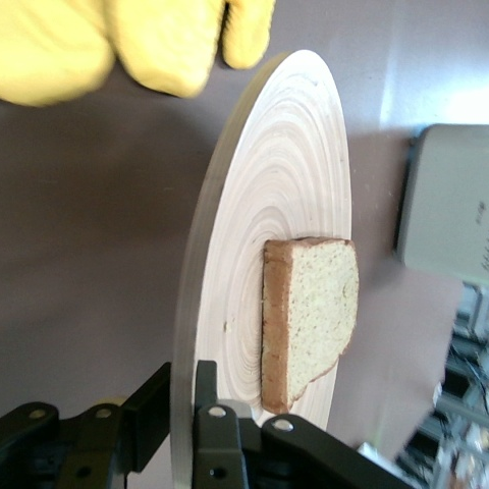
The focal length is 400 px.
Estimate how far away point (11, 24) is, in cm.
18.8
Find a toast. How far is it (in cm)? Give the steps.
Pixel: (318, 306)
Opposite edges: (307, 388), (311, 237)
Apparent span = √((311 − 307)² + (388 − 237)²) = 151 px
Physical span ≈ 10.7 cm
Depth = focal length × physical span ÷ apparent span = 400 × 10.7 ÷ 151 = 28.3 cm
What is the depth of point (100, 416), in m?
0.113
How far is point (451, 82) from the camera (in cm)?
70.3
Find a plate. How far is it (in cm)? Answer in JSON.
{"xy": [287, 195], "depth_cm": 25.4}
